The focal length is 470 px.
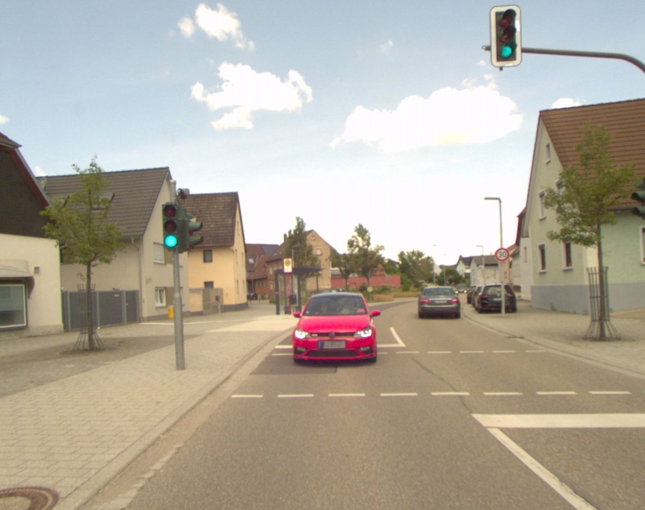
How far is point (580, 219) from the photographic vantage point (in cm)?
1230

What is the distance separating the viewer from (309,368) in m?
8.79

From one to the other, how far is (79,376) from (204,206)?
3257 cm

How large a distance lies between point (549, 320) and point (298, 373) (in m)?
12.9

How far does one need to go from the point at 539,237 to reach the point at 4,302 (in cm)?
2533

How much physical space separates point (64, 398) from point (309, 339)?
446cm

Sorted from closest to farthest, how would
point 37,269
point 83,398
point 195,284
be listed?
point 83,398 → point 37,269 → point 195,284

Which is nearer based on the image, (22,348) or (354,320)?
(354,320)

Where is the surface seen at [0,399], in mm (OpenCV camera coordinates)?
(-5147, 2305, 7016)

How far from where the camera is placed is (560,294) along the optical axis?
22.7 meters

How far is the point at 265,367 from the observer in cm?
953

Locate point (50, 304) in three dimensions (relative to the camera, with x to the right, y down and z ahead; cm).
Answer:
(-1125, 206, 1853)

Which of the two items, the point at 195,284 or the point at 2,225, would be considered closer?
the point at 2,225

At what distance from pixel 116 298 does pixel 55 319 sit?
4.17 meters

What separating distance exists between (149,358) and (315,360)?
417 cm

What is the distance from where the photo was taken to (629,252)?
19279 millimetres

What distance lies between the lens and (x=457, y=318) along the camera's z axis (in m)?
20.6

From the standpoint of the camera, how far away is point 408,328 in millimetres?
16623

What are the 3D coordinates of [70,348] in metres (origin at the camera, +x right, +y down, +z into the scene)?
(-7.86, 2.91, 13.91)

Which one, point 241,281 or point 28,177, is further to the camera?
point 241,281

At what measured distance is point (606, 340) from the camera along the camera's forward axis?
11.6 metres

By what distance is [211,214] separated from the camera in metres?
39.8

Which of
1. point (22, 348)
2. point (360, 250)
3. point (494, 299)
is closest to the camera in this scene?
point (22, 348)
